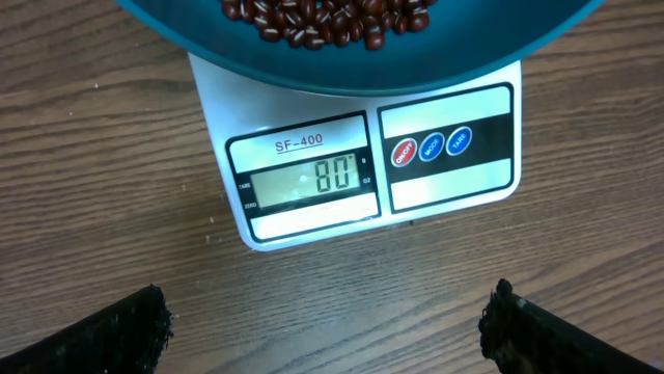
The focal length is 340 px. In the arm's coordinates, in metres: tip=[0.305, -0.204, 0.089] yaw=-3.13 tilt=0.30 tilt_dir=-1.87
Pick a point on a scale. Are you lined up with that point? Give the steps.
Scale: at (311, 218)
Spot straight below the gripper: (317, 225)
Error right in the image ≈ -0.003 m
Error up in the image ≈ 0.004 m
Image right, in the arm's axes = (cos(yaw), sin(yaw)) = (cos(-3.13), sin(-3.13)) = (-1.000, -0.012)
Image up, in the arm's axes = (-sin(yaw), cos(yaw)) = (0.012, -1.000)
Move = error right * image right + error up * image up = -0.003 * (-1.000, -0.012) + 0.004 * (0.012, -1.000) = (0.003, -0.004) m
Target = tip + move = (0.305, -0.204) + (0.003, -0.004) = (0.308, -0.208) m
Distance to move = sqrt(0.003^2 + (-0.004)^2) = 0.005 m
Lined up (within 0.02 m)? 0.005 < 0.02, so yes
